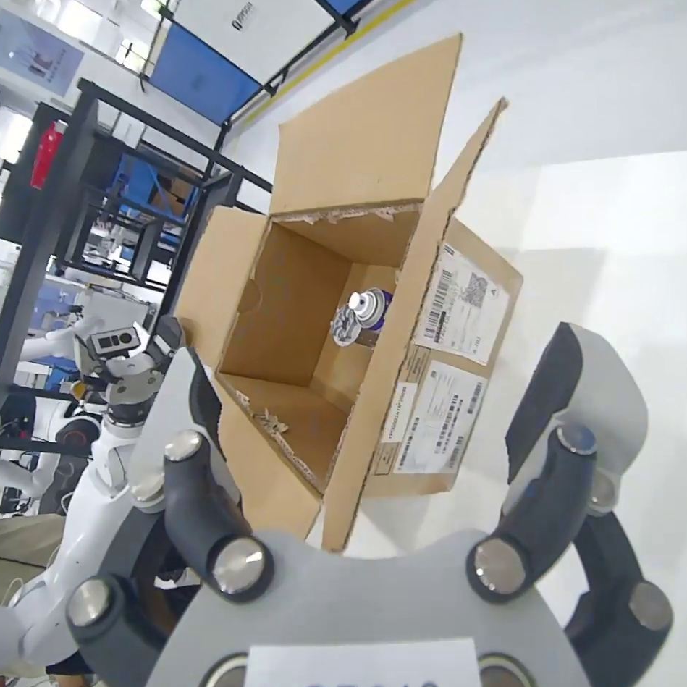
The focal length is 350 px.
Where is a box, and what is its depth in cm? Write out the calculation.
Location: (321, 422)
Opposite edges: (305, 110), (439, 491)
Size in pixels = √((439 - 305)² + (491 - 110)²) = 404 px
Actual size ≈ 44.6 cm
Depth = focal length · actual size / size in pixels = 350 · 44.6 / 404 = 38.6 cm
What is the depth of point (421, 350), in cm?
27.5
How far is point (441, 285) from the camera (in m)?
0.270
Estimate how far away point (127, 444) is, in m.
0.497
